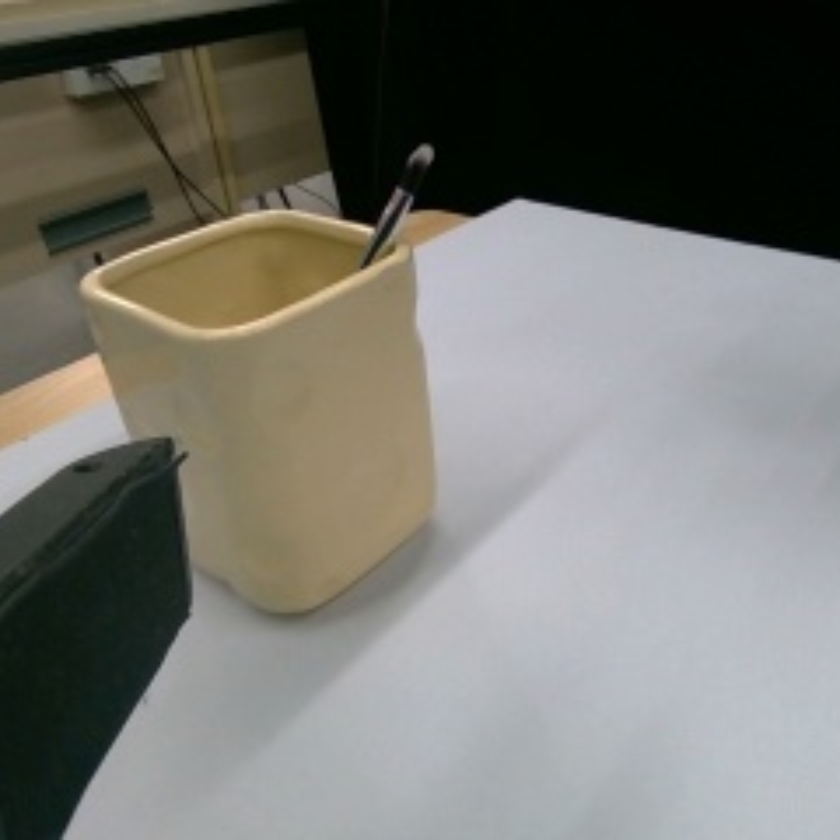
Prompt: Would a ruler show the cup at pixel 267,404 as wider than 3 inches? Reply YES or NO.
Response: YES

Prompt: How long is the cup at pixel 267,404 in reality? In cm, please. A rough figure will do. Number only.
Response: 14

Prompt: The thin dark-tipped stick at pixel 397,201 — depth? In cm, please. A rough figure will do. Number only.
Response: 23

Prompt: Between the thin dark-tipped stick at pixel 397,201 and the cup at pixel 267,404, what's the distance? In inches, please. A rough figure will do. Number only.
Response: 3

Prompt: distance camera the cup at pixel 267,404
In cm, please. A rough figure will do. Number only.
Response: 20

